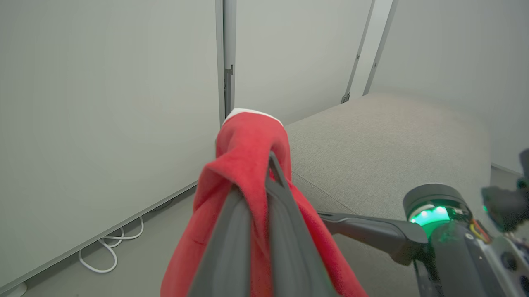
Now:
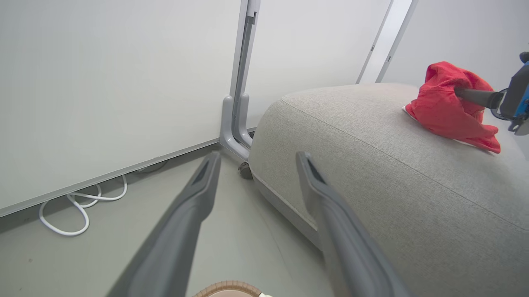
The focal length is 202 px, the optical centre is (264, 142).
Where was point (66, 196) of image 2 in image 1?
[98, 240]
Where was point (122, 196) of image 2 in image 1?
[141, 234]
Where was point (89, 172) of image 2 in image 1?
[112, 220]
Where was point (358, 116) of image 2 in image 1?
[317, 161]
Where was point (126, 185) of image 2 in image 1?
[143, 223]
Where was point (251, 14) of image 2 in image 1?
[228, 67]
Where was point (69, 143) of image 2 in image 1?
[94, 203]
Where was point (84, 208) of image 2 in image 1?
[112, 248]
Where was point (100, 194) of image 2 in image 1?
[123, 235]
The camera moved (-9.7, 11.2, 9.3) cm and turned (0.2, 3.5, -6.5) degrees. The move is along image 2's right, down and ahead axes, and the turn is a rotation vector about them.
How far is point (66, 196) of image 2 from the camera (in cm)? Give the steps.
Same point in image 1: (98, 240)
Lens distortion: too large to triangulate
Depth by eye: about 51.6 cm
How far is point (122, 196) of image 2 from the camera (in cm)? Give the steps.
Same point in image 1: (141, 234)
Lens distortion: small
Corrected for the turn = (141, 234) rotated by (-0.2, -3.5, 6.5) degrees = (113, 223)
Shift in y = 223 - 196 = 27 px
Pixels from centre = 223 - 142 = 81 px
Depth = (focal length * move down - pixels from centre * move ahead) / shift = (202 * 11.2 - 81 * 9.3) / 27 = (2262.4 - 753.3) / 27 = 1509.1 / 27 = 55.9 cm
